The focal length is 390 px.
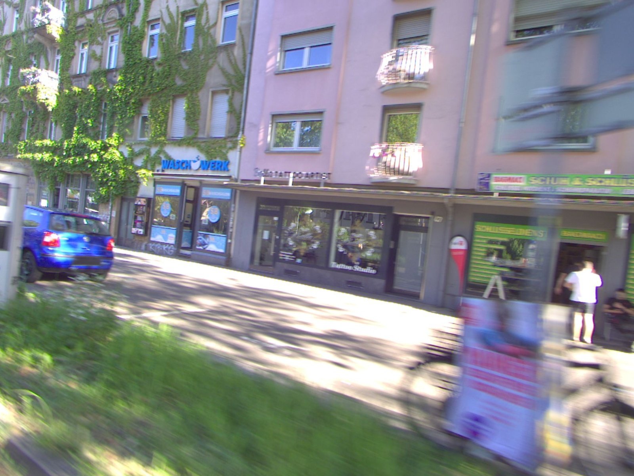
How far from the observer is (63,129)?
70.3ft

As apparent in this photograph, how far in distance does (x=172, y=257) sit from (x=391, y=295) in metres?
9.71

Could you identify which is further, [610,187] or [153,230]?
[153,230]

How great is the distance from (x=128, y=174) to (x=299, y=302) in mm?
13210

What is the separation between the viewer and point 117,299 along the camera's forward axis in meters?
7.21

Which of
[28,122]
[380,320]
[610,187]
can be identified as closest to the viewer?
[380,320]

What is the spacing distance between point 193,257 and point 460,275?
413 inches

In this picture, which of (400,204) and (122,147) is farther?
(122,147)

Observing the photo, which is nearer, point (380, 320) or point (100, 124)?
point (380, 320)

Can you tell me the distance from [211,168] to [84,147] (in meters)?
9.19

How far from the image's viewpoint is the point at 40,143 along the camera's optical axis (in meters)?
22.4

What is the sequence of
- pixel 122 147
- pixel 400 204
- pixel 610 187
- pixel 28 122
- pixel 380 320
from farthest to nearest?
pixel 28 122 > pixel 122 147 > pixel 400 204 > pixel 610 187 > pixel 380 320

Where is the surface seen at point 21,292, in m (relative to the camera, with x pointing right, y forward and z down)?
(-4.47, 5.78, 0.79)

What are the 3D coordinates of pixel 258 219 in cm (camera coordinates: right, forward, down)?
(-221, 1478, -67)

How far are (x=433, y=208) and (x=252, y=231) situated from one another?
22.2 feet

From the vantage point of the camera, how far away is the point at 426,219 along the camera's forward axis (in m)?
12.3

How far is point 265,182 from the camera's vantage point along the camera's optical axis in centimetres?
1475

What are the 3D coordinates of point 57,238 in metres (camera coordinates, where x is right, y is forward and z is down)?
(-5.00, 7.40, 0.02)

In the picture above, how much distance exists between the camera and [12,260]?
182 inches

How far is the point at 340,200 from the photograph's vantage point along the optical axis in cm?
1323

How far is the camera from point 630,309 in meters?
9.32

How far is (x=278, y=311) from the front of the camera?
322 inches

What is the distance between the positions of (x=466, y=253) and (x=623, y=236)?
11.3 ft
